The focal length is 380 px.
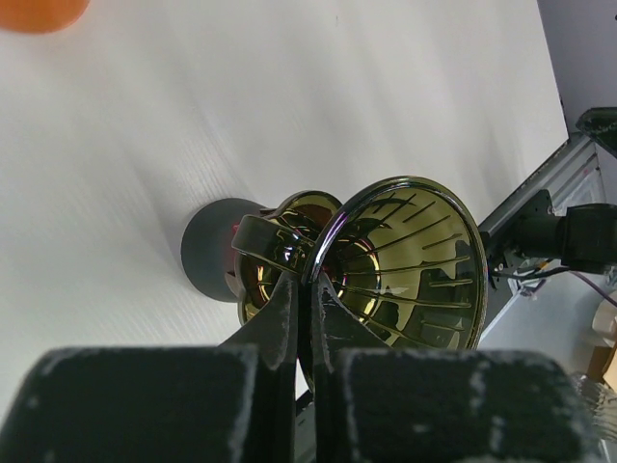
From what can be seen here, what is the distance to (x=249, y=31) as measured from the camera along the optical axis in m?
0.336

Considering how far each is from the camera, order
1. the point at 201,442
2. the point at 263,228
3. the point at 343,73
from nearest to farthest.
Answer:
1. the point at 201,442
2. the point at 263,228
3. the point at 343,73

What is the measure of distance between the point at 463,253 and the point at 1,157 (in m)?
0.293

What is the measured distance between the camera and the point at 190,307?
1.039ft

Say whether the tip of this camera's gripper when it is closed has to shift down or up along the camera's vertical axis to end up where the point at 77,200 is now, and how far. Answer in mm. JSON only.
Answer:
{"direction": "up", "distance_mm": 43}

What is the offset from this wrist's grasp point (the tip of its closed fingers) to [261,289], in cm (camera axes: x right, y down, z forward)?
(-1.9, 0.6, 1.0)

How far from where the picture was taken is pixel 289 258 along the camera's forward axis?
138 millimetres

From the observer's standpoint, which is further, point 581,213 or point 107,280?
point 581,213

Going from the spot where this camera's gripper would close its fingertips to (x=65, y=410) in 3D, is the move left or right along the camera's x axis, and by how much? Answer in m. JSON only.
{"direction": "left", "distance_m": 0.019}

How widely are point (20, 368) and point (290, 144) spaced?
0.903ft

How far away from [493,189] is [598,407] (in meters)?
0.460

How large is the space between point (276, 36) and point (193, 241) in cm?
20.7

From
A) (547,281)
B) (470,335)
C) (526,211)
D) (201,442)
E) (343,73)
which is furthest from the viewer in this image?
(547,281)

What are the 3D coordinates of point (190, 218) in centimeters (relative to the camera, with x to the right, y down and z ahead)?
(-10.1, -1.3, 31.4)

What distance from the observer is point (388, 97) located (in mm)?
429

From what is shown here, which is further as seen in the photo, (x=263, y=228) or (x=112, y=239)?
(x=112, y=239)

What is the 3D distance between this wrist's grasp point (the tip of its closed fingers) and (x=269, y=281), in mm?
18

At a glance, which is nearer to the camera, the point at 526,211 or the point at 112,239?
the point at 112,239

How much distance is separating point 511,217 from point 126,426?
613mm

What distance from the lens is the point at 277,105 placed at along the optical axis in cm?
35.4

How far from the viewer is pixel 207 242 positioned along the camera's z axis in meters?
0.297

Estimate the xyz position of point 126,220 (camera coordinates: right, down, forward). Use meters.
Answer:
(-0.142, -0.011, 0.288)

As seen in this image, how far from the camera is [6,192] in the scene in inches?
9.80

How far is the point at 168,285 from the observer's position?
0.306 meters

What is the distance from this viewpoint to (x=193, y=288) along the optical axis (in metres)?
0.318

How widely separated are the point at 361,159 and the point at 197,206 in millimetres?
186

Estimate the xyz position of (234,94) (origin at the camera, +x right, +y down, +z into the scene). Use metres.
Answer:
(-0.068, -0.124, 0.331)
